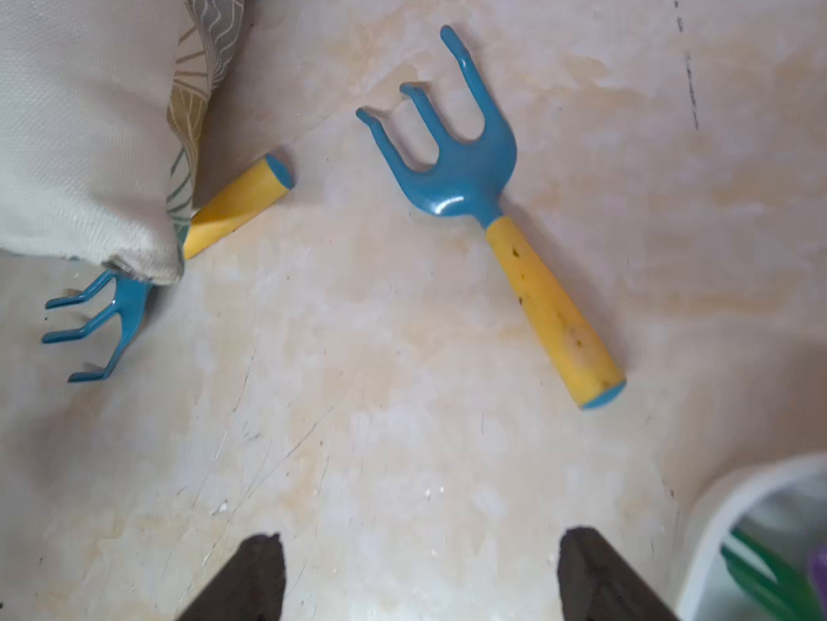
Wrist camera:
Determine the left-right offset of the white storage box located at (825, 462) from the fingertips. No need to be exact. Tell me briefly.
5 inches to the right, more or less.
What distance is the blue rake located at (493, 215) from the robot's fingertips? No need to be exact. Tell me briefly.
About 8 inches.
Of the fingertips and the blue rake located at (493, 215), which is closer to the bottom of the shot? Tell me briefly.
The fingertips are closer to the bottom edge than the blue rake located at (493, 215).
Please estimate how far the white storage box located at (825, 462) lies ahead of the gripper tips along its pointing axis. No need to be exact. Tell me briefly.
Looks like 2 inches.
